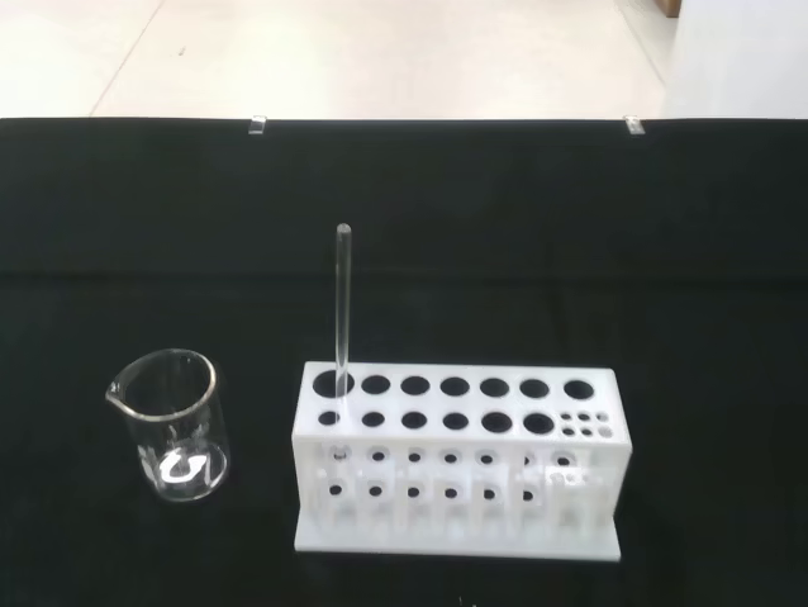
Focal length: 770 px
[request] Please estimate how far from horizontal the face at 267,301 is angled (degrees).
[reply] 0
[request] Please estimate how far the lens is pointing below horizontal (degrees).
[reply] 41
